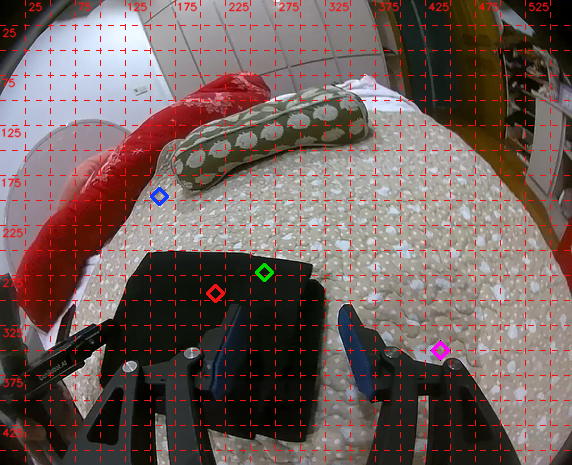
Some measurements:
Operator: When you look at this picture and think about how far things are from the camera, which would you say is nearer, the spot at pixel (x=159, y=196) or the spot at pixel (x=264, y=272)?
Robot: the spot at pixel (x=264, y=272)
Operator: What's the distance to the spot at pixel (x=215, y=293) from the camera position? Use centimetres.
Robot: about 15.8 centimetres
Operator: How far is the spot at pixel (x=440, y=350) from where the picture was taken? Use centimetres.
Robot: about 11.8 centimetres
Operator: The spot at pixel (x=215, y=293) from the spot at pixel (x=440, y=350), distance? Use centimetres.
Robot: about 17.2 centimetres
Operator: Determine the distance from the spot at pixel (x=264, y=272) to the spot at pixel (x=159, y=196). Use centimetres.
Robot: about 51.0 centimetres
